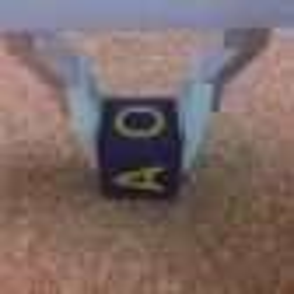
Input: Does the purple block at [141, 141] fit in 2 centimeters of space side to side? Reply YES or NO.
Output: NO
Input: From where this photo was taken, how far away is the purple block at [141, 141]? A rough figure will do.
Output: Depth: 6 inches.
